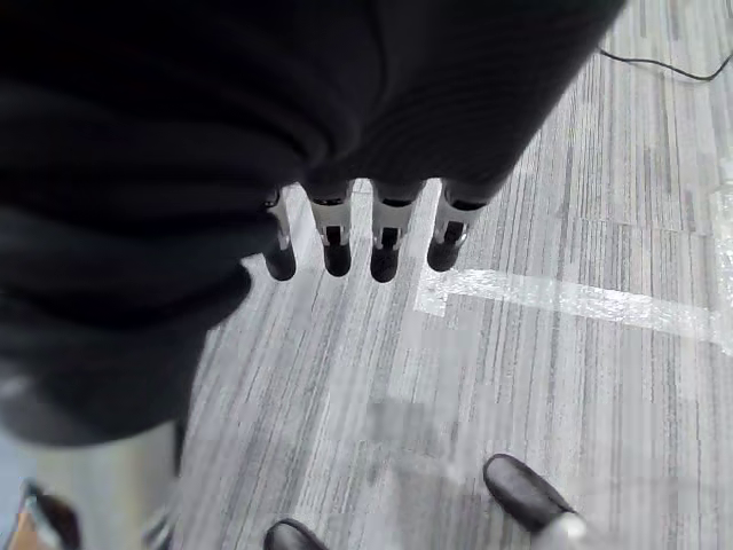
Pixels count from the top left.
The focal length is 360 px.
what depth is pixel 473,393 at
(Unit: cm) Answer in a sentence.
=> The z-distance from the camera to pixel 473,393 is 61.4 cm.
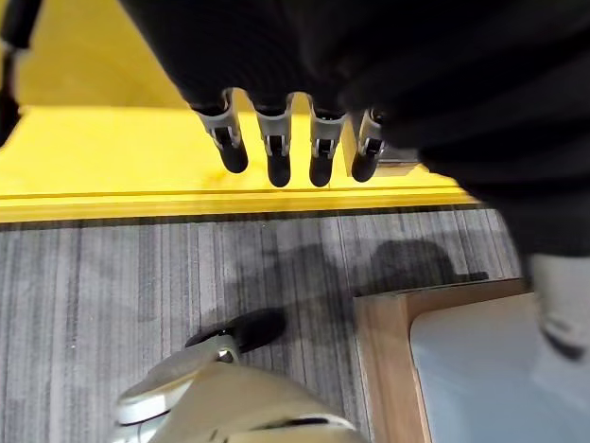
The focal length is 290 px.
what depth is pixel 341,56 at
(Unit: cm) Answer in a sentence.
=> The z-distance from the camera to pixel 341,56 is 6.3 cm.
